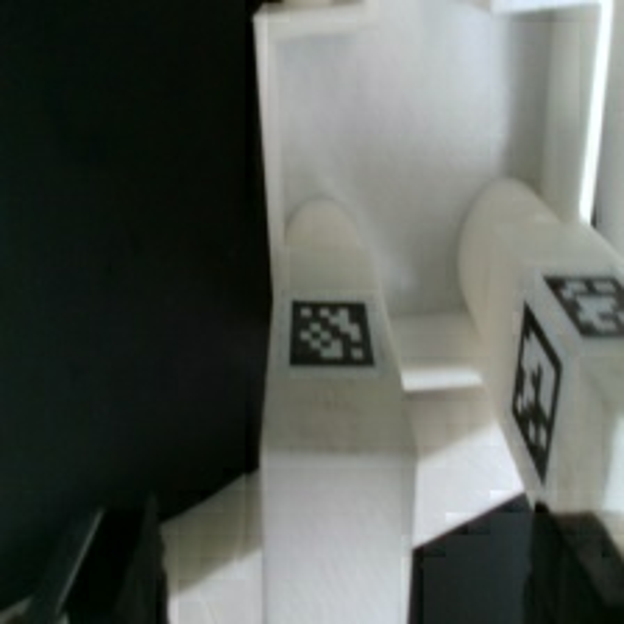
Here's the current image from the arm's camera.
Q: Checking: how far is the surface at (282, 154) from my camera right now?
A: About 15.7 cm.
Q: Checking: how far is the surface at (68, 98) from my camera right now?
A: About 15.6 cm.
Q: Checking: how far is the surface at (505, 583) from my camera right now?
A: About 21.3 cm.
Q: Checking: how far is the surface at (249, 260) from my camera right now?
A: About 17.1 cm.
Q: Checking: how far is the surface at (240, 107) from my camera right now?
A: About 15.7 cm.
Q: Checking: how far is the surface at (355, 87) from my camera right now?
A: About 15.3 cm.
